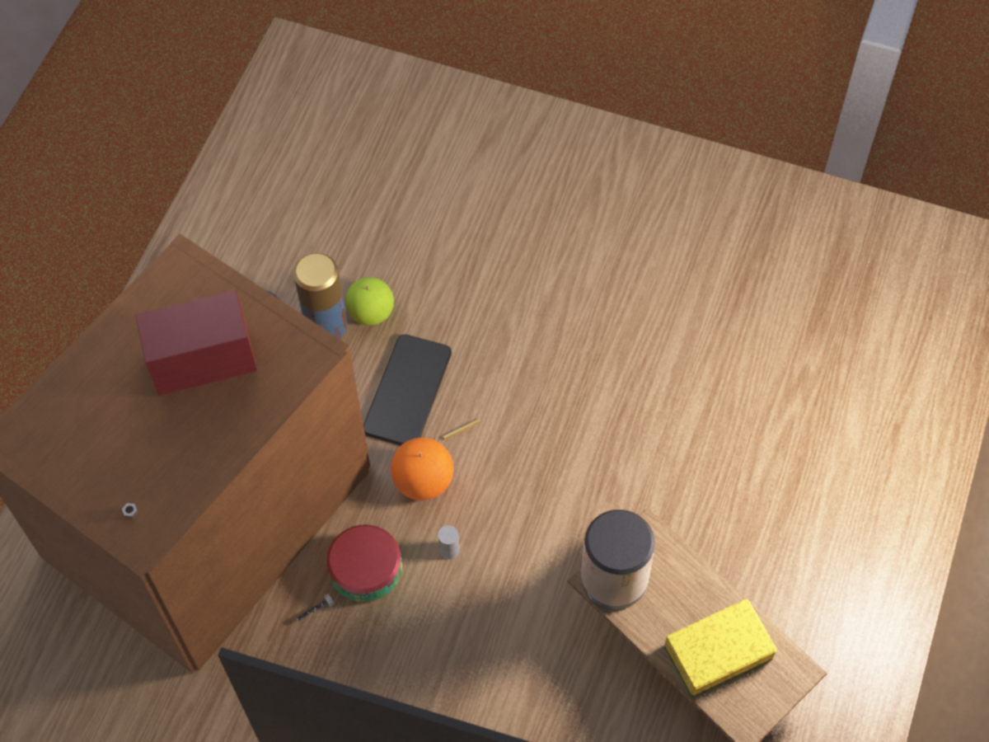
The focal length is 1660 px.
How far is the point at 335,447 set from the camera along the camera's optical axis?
1.844 meters

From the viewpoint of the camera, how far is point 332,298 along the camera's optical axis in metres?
1.983

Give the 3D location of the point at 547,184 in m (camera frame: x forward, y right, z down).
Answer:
(2.181, 0.070, -0.246)

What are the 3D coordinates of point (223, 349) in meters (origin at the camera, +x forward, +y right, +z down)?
(1.663, -0.272, -0.021)

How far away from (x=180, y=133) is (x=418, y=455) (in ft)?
5.313

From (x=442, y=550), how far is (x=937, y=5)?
208.4cm

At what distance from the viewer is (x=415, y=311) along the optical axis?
2090mm

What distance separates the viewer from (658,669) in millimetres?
1785

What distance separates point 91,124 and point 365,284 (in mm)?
1505

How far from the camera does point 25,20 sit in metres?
3.302

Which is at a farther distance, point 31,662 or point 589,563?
point 31,662

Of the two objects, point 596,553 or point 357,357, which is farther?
point 357,357

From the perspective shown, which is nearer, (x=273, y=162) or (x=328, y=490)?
(x=328, y=490)

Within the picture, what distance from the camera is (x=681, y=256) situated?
2.125m

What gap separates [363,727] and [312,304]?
2.087 ft

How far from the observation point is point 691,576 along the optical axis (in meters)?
1.831

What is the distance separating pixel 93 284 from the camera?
316.2 centimetres

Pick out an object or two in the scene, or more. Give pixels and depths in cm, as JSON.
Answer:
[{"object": "cylinder", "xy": [448, 542], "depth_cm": 188.9}]
